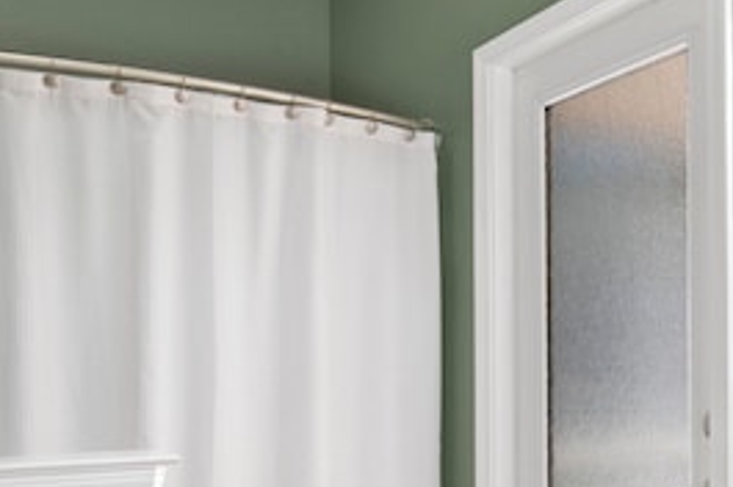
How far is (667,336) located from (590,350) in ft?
0.93

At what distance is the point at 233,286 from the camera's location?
8.30 ft

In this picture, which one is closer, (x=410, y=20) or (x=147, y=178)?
(x=147, y=178)

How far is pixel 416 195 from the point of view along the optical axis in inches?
110

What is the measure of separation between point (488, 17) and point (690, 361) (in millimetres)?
1146

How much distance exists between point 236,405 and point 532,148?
1.05 metres

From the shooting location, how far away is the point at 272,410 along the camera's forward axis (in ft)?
8.34

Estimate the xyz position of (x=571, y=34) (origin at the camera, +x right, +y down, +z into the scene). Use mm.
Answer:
(507, -503, 2352)

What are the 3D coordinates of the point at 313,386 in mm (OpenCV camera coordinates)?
(-142, 395, 2557)

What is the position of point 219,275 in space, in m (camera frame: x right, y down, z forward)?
(-0.38, 0.09, 2.52)

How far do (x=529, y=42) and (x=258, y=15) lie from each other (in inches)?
50.9

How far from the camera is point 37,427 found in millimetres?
2287

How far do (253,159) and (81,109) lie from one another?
0.45m

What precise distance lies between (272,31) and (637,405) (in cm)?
197

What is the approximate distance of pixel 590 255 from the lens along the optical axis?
7.57 feet

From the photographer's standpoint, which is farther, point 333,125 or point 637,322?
point 333,125

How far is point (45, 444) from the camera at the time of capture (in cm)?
230

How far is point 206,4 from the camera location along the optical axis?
3355mm

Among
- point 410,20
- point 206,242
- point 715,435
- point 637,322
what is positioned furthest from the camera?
point 410,20

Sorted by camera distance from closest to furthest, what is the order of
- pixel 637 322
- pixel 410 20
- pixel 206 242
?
pixel 637 322 < pixel 206 242 < pixel 410 20

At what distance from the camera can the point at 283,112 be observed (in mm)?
2669

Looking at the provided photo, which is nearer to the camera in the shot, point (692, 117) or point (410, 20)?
point (692, 117)

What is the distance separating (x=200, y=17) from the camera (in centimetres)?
334
